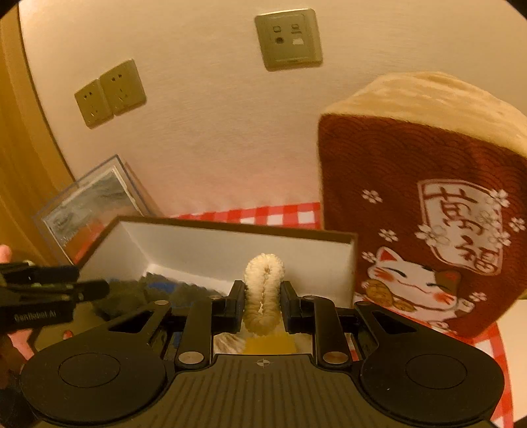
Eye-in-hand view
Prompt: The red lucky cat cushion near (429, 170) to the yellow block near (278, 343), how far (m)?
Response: Approx. 0.210 metres.

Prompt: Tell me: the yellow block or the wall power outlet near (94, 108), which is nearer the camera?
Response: The yellow block.

